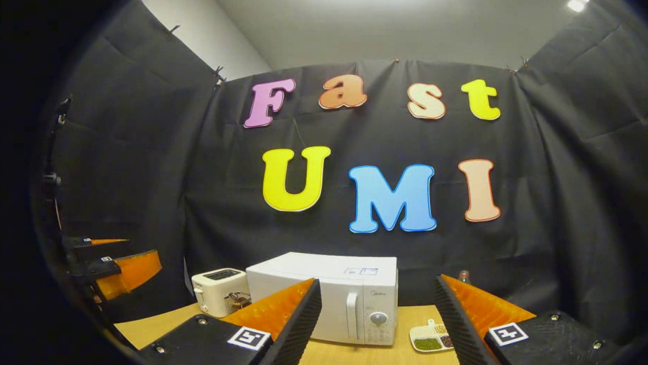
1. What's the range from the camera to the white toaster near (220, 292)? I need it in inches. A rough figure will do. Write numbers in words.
Twenty-four inches
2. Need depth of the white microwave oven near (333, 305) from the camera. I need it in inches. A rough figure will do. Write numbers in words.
Nineteen inches
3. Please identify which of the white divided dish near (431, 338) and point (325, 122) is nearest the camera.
The white divided dish near (431, 338)
